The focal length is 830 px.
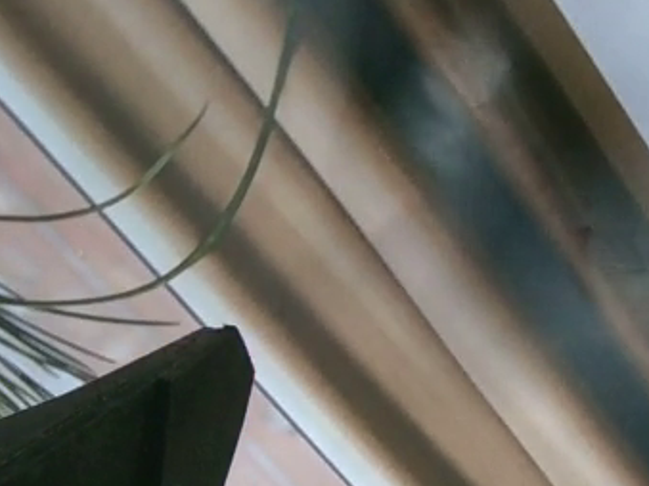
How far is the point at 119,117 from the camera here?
0.193m

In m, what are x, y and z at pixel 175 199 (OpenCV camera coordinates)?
(-0.032, -0.010, 0.199)

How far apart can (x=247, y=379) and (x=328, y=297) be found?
0.043m

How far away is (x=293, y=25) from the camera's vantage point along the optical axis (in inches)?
6.74

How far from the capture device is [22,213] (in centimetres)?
21.3

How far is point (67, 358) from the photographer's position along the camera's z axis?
0.755 ft

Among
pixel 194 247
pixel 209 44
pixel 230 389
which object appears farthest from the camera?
pixel 194 247

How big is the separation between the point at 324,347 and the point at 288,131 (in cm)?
5.5

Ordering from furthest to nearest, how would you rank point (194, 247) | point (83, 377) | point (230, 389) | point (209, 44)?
point (83, 377) → point (194, 247) → point (209, 44) → point (230, 389)

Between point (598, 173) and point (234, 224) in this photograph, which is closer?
point (598, 173)

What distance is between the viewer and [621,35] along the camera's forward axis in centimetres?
15.1

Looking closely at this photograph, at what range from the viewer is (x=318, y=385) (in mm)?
212

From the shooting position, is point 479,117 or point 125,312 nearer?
point 479,117

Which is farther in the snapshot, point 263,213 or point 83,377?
point 83,377

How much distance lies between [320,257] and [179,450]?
74mm

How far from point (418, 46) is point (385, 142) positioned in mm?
22

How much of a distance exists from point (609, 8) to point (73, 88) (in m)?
0.116

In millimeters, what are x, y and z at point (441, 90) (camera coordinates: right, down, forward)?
(24, -31, 168)

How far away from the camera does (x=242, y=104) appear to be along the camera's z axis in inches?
7.19

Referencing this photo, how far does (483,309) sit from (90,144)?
0.311 ft

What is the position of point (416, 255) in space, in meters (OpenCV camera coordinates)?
(0.021, 0.003, 0.187)

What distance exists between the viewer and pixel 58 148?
0.201 metres

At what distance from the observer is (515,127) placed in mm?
166
